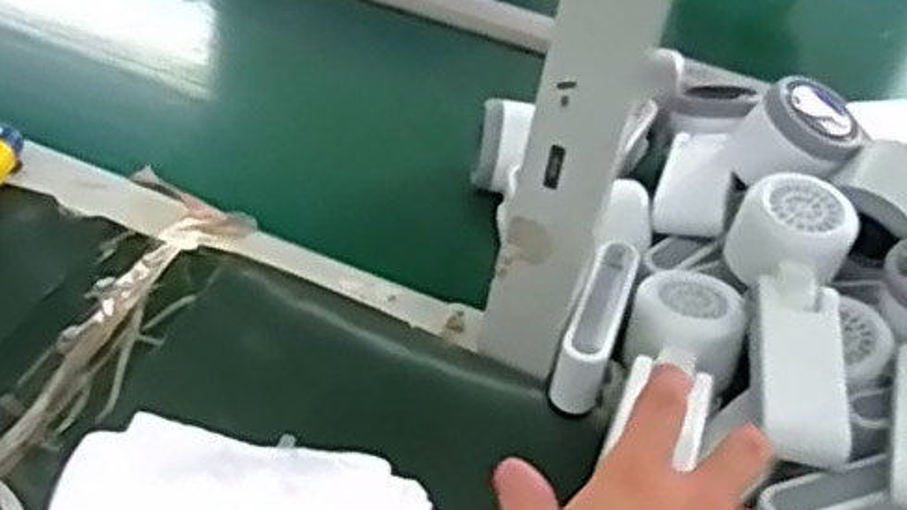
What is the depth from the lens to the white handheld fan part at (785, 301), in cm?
53.8
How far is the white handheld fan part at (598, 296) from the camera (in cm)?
59.2
